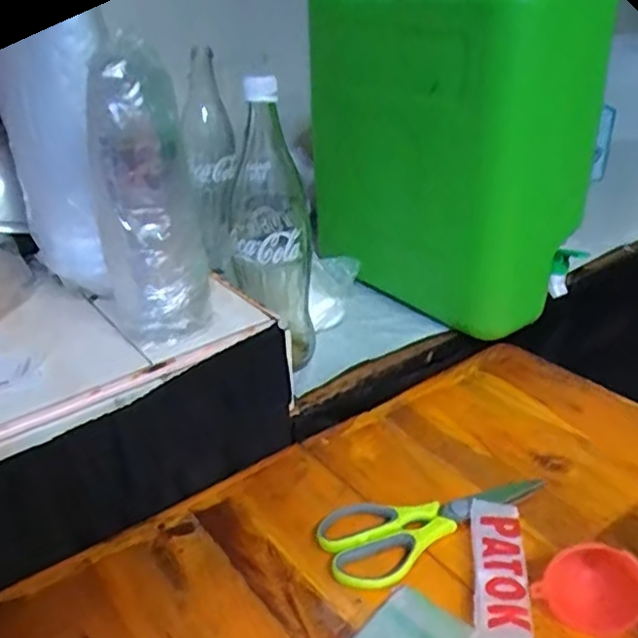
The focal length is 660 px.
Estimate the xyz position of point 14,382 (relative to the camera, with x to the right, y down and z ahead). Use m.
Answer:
(-0.232, 0.049, 0.503)

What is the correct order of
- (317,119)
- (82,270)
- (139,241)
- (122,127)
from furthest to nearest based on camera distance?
(317,119) → (82,270) → (139,241) → (122,127)

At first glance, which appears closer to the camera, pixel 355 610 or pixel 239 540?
pixel 355 610

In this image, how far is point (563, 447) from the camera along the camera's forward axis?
2.023 feet

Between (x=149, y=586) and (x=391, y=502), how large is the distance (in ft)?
0.688

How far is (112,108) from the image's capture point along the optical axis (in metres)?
0.446

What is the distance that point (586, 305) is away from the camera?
0.898 metres

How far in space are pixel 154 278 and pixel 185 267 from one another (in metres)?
0.026

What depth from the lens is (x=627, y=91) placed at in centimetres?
83.6

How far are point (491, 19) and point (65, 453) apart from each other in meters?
0.486

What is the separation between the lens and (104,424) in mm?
495

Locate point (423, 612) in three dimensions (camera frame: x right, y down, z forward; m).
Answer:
(0.073, 0.205, 0.463)

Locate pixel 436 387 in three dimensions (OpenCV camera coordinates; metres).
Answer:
(0.126, 0.074, 0.711)

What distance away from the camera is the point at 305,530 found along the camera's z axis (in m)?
0.544

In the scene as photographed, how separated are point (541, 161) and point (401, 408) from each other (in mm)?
274

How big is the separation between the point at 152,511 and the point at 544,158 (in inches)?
18.28

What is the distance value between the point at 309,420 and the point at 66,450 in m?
0.236

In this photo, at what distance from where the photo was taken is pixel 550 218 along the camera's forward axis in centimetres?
65.1

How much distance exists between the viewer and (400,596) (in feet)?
1.561

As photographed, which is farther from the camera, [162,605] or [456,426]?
[456,426]

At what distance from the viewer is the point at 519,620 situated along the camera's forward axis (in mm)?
447

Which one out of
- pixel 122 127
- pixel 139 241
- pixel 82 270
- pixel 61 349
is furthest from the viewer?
pixel 82 270

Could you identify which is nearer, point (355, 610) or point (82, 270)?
point (355, 610)
